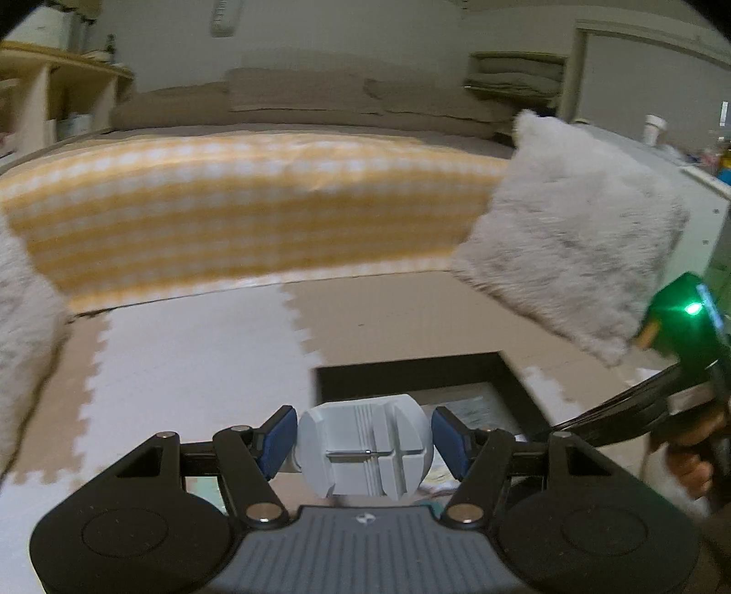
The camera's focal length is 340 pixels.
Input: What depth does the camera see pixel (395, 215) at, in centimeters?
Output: Roughly 52.3 cm.
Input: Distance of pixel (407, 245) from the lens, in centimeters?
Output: It's 58.6 cm away.
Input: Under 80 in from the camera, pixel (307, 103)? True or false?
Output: True
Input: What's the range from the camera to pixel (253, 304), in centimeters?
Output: Pixel (253, 304) sits about 48.0 cm away.
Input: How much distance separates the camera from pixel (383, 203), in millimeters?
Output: Depth: 493 mm.
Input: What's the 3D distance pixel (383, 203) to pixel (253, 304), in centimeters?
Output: roughly 24.5 cm
